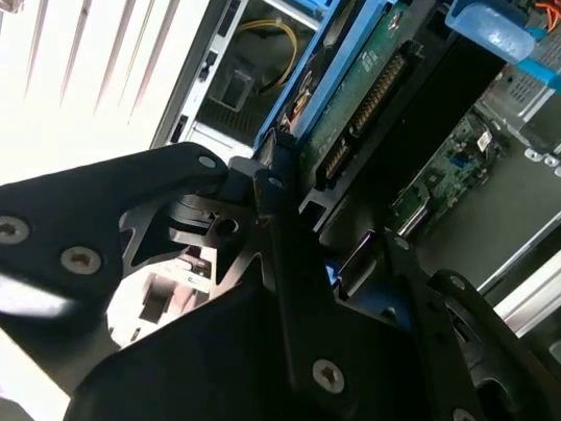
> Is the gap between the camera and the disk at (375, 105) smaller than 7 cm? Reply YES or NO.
NO
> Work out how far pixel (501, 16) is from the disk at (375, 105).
Pixel (501, 16) and the disk at (375, 105) are 3.6 cm apart.
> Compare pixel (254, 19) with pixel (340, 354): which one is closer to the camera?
Of pixel (254, 19) and pixel (340, 354), the lower depth value goes to pixel (340, 354).
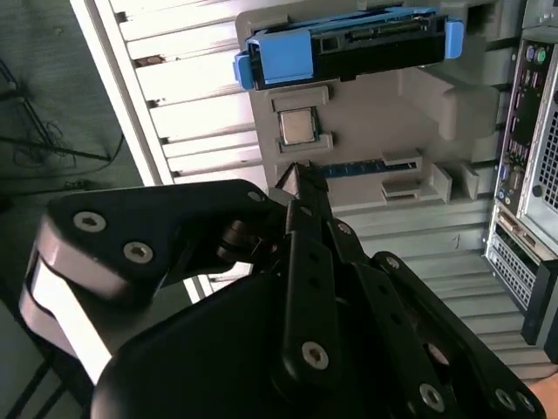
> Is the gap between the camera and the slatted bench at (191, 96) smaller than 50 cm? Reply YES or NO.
YES
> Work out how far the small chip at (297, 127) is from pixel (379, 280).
The small chip at (297, 127) and pixel (379, 280) are 26.4 cm apart.
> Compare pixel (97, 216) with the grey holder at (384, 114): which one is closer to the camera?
Of pixel (97, 216) and the grey holder at (384, 114), the lower depth value goes to pixel (97, 216).
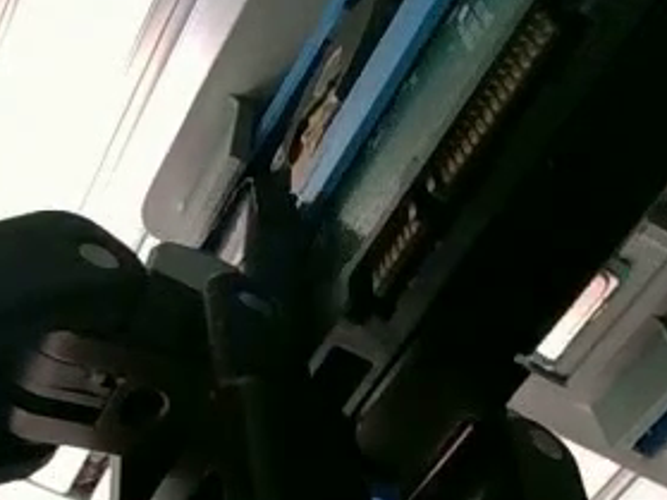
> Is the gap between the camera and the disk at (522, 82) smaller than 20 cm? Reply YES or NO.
YES
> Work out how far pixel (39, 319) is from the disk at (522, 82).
Pixel (39, 319) and the disk at (522, 82) are 5.7 cm apart.
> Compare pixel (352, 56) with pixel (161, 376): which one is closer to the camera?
Of pixel (352, 56) and pixel (161, 376), the lower depth value goes to pixel (161, 376).
